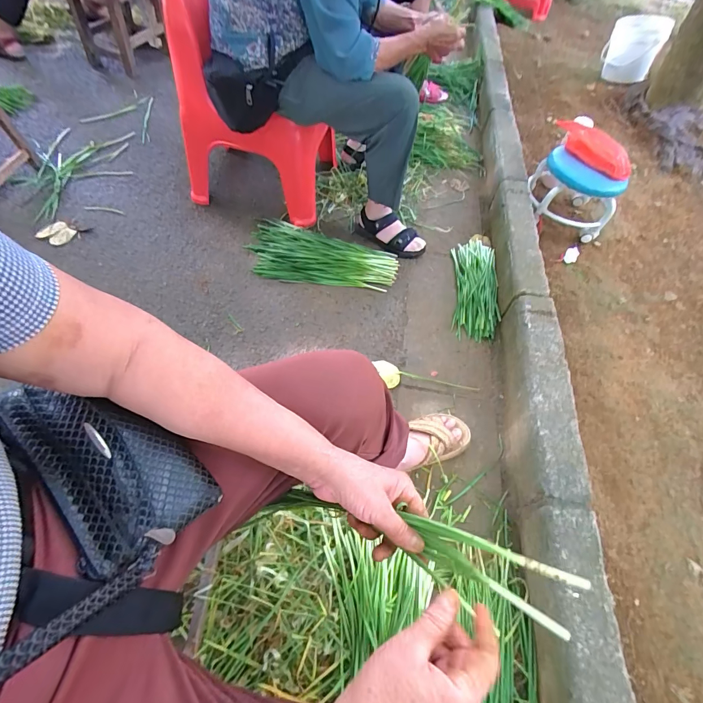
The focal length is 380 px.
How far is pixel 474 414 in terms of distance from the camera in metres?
0.871

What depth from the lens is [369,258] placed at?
1080 mm

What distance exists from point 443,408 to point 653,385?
0.559 m

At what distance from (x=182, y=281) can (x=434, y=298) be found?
2.319ft

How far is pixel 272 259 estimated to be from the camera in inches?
43.05

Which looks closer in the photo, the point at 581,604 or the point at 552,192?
the point at 581,604

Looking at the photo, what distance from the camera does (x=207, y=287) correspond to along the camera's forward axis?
3.367 ft

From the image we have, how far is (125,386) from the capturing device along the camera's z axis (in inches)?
12.32

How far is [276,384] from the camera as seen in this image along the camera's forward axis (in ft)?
1.256

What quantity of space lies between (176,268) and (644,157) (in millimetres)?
1783

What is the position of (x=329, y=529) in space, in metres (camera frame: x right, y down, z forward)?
(-0.042, 0.331, 0.700)

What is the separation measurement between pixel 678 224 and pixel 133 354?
5.637ft

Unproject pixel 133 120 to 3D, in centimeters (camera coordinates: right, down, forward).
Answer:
(-86.2, -91.1, 148.3)

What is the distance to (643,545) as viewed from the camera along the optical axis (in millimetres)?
746

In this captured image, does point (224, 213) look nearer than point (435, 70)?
Yes

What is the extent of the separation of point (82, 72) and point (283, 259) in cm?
160.7

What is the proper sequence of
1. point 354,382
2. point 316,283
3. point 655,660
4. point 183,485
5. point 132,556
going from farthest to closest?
1. point 316,283
2. point 655,660
3. point 354,382
4. point 183,485
5. point 132,556

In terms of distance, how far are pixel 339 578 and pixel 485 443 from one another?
41.4cm

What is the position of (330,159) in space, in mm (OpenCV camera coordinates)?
(-78, -708, 1383)

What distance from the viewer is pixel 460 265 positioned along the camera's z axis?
3.670ft

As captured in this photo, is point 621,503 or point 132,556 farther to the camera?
point 621,503

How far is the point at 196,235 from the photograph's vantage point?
115.8cm

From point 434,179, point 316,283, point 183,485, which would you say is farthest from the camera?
point 434,179
